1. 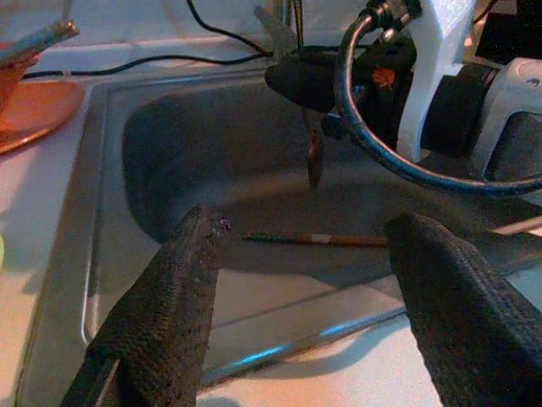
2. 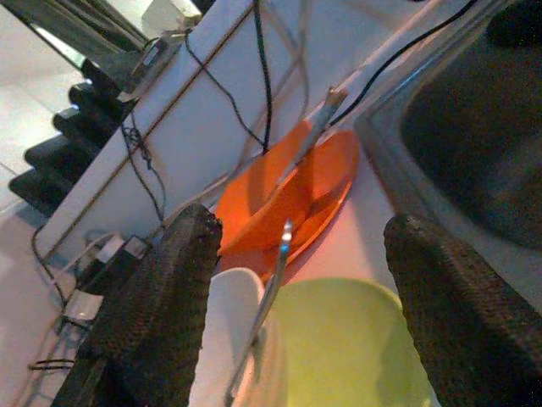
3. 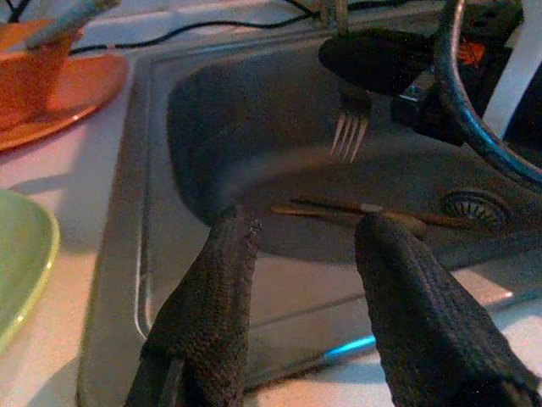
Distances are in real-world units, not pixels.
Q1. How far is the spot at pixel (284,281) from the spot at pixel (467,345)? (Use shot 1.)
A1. 100 millimeters

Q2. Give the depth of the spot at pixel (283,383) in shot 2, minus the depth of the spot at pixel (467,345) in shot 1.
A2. 123 millimeters

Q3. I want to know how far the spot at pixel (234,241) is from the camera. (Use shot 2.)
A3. 326 millimeters

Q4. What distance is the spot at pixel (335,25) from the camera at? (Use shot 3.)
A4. 455 millimeters

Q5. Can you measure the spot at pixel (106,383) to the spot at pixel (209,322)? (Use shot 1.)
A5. 34 millimeters

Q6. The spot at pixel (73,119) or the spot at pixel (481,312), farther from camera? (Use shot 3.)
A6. The spot at pixel (73,119)

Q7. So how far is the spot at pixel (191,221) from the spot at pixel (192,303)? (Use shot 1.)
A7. 24 millimeters

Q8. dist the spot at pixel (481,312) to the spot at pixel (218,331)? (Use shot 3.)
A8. 48 millimeters

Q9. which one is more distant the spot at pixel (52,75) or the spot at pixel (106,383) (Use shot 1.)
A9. The spot at pixel (52,75)

